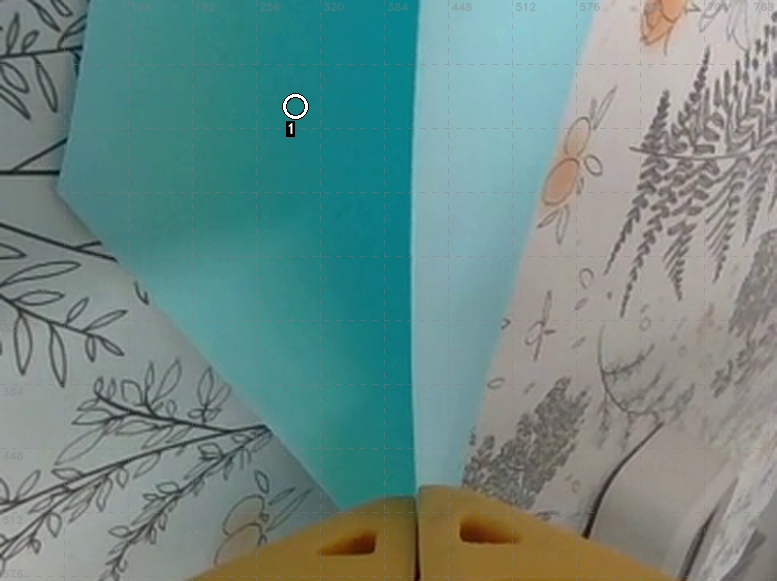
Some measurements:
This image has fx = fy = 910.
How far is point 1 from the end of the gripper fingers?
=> Looks like 46 mm.
